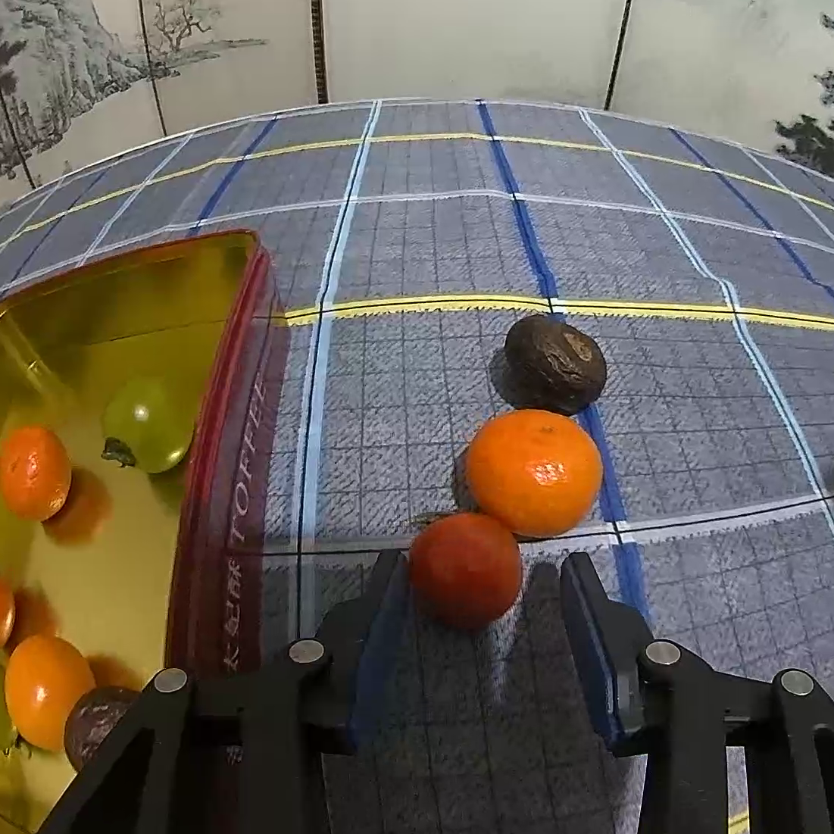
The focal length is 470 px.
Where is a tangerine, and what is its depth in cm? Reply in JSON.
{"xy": [532, 466], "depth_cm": 12.4}
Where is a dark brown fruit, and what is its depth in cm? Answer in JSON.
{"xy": [557, 368], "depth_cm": 15.1}
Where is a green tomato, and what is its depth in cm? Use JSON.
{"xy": [145, 426], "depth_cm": 12.5}
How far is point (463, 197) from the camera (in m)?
0.257
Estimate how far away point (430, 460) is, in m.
0.159
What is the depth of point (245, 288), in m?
0.131
